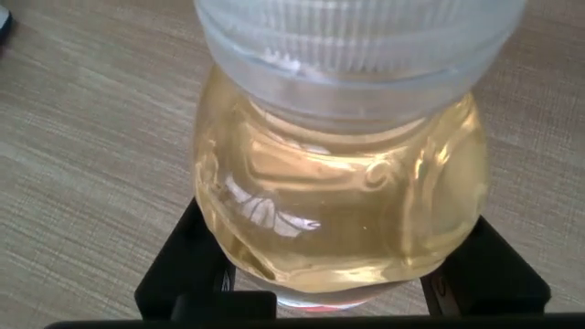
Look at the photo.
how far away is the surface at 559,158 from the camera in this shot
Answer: About 19.5 centimetres from the camera.
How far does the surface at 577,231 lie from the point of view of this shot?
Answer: About 18.4 centimetres from the camera.
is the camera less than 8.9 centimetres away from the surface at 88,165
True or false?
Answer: False
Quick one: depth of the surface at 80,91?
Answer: Estimated at 22.9 centimetres.
